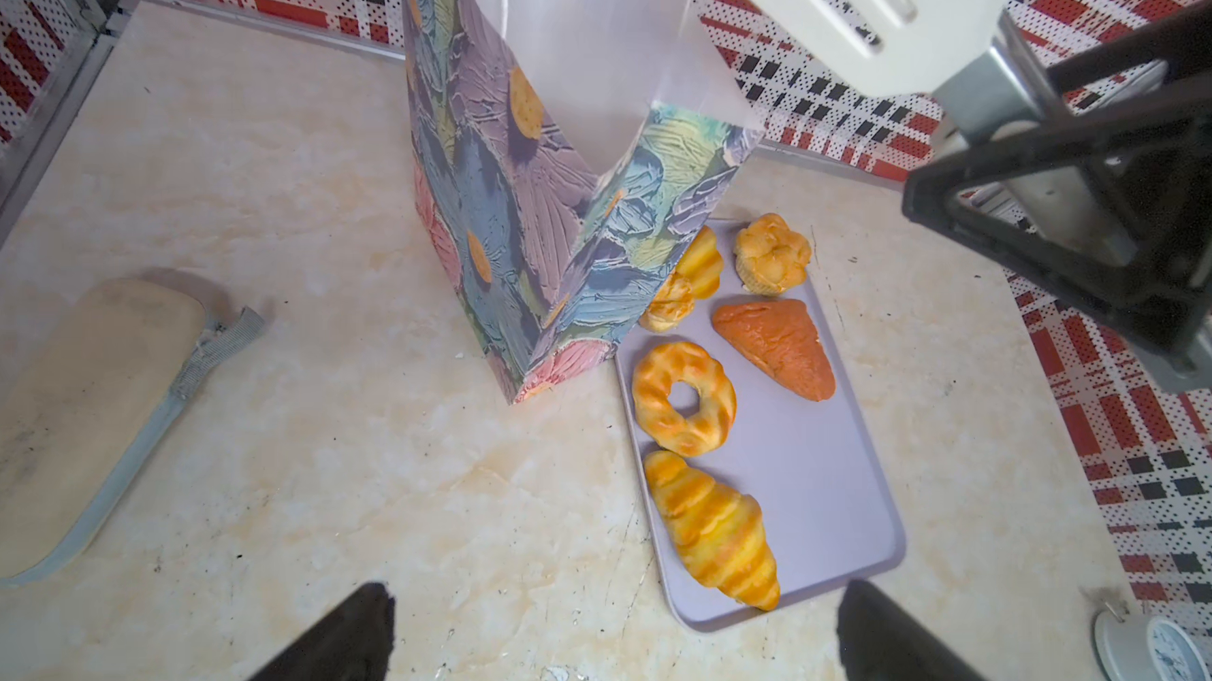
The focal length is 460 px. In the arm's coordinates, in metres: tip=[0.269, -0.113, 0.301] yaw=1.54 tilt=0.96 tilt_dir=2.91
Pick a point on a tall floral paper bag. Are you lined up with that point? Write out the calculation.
Tall floral paper bag: at (511, 228)
Spot straight below the gripper: (499, 600)
Error right in the image ≈ -0.027 m (measured in the arm's xy plane; from this camera angle, the point appears right of the landing spot)
Error up in the image ≈ 0.167 m
Image right, in the arm's axes = (cos(yaw), sin(yaw)) = (cos(1.54), sin(1.54)) = (0.031, 1.000)
Image up, in the arm's axes = (-sin(yaw), cos(yaw)) = (-1.000, 0.031)
Move = error right × image right + error up × image up = -0.027 × (0.031, 1.000) + 0.167 × (-1.000, 0.031) = (-0.168, -0.022) m
Target = tip + move = (0.269, -0.113) + (-0.168, -0.022) = (0.101, -0.135) m
Length of the move = √((-0.168)² + (-0.022)²) = 0.169 m
Lined up (within 0.02 m)? 0.169 ≥ 0.02, so no
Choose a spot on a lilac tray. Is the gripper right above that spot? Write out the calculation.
Lilac tray: at (822, 496)
Spot straight below the gripper: (499, 600)
Error right in the image ≈ 0.306 m
Error up in the image ≈ 0.084 m
Image right, in the arm's axes = (cos(yaw), sin(yaw)) = (cos(1.54), sin(1.54)) = (0.031, 1.000)
Image up, in the arm's axes = (-sin(yaw), cos(yaw)) = (-1.000, 0.031)
Move = error right × image right + error up × image up = 0.306 × (0.031, 1.000) + 0.084 × (-1.000, 0.031) = (-0.075, 0.309) m
Target = tip + move = (0.269, -0.113) + (-0.075, 0.309) = (0.194, 0.196) m
Length of the move = √((-0.075)² + 0.309²) = 0.318 m
Lined up (within 0.02 m)? 0.318 ≥ 0.02, so no
